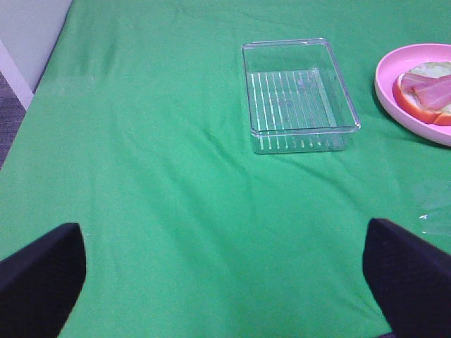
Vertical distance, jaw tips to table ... 24.0 centimeters.
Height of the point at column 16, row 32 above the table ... 8.0 centimeters.
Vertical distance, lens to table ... 35.4 centimeters.
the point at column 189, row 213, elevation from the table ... 0.0 centimeters.
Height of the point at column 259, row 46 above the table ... 4.0 centimeters.
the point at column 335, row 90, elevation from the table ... 2.6 centimeters.
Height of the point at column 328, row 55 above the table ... 3.9 centimeters.
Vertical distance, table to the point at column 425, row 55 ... 1.7 centimeters.
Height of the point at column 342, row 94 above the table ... 4.0 centimeters.
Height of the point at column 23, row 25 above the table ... 7.6 centimeters.
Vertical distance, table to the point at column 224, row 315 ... 0.0 centimeters.
